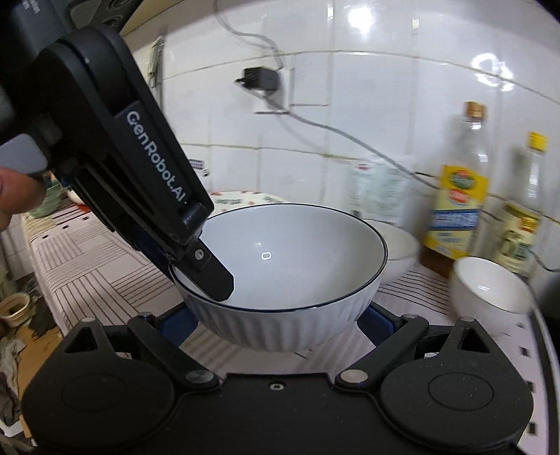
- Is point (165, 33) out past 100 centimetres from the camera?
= nope
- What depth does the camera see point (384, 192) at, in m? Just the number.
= 0.384
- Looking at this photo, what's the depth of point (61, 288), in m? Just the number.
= 0.257
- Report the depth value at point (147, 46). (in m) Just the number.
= 0.604
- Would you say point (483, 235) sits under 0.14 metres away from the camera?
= nope
